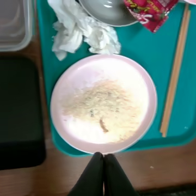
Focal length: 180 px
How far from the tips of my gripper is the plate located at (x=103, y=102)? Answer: Around 22.2 cm to the plate located at (x=103, y=102).
